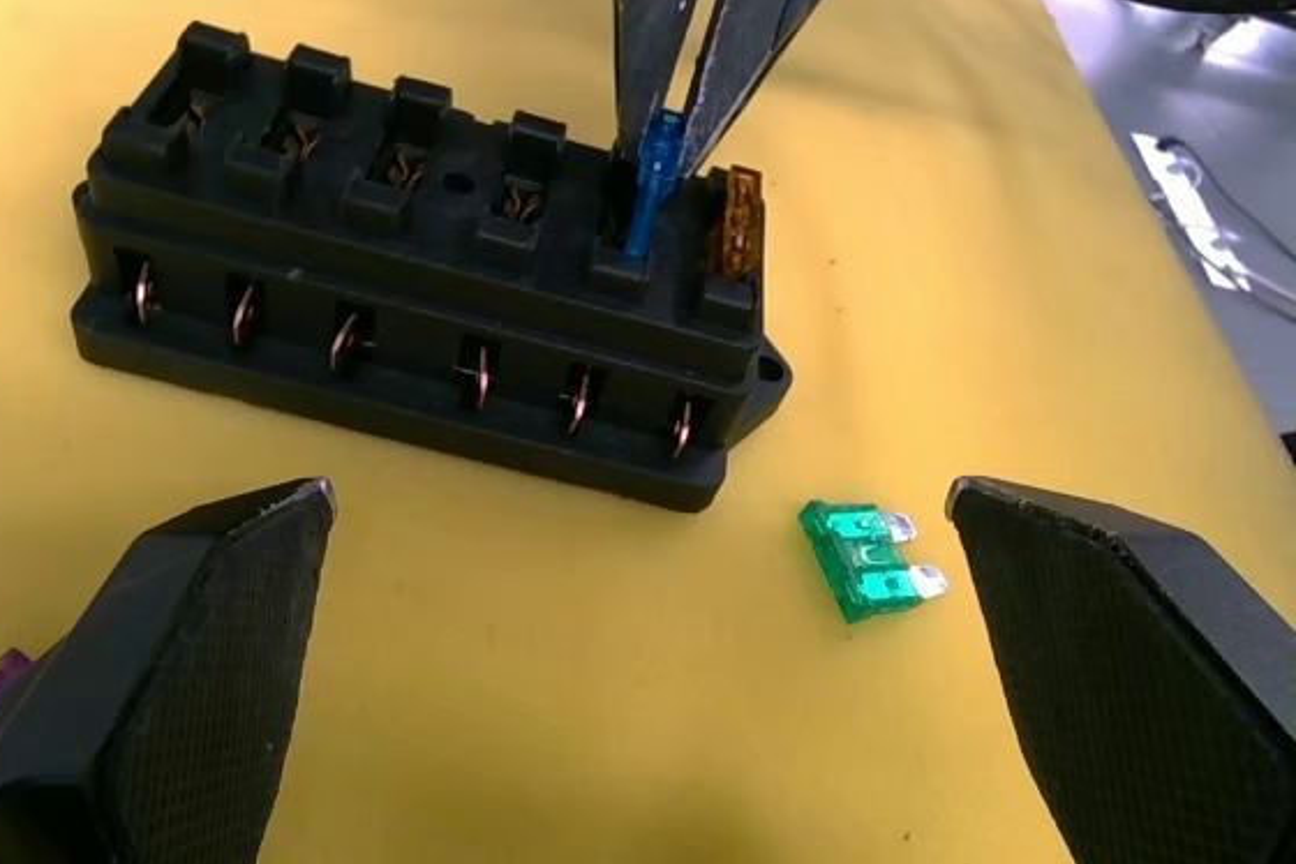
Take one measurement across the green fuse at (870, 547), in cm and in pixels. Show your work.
True size ≈ 1.7 cm
Edge pixels: (851, 504), (900, 611)
Size in the image = √((900 − 851)² + (611 − 504)²) = 118 px
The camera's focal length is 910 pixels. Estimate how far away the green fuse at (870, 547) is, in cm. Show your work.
Distance = focal length × true size ÷ size in the image = 910 × 1.7 ÷ 118 = 13.1 cm
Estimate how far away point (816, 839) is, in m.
0.103
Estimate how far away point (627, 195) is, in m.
0.129
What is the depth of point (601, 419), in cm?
13.0
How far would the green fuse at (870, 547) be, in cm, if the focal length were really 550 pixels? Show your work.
Distance = focal length × true size ÷ size in the image = 550 × 1.7 ÷ 118 = 7.9 cm
